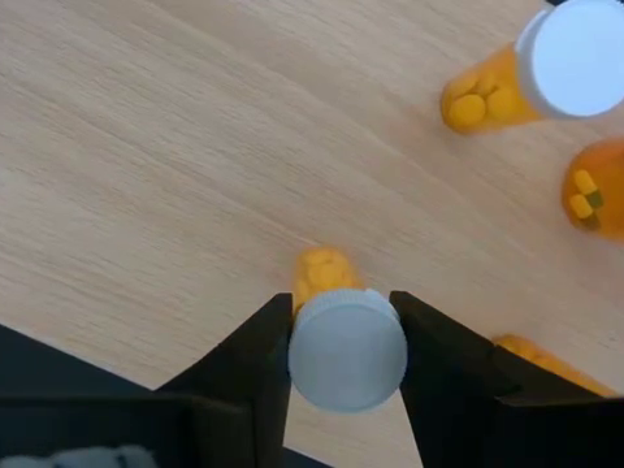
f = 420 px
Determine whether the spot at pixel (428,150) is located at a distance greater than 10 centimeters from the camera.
Yes.

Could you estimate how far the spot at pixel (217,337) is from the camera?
16.2 centimeters.

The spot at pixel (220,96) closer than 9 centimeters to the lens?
No.

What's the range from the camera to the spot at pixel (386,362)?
9.0 centimeters.

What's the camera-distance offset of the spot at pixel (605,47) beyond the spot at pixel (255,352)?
2.4 centimeters.

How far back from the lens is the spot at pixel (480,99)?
13.1 centimeters.

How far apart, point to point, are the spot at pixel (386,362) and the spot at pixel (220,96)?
10.9 centimeters.

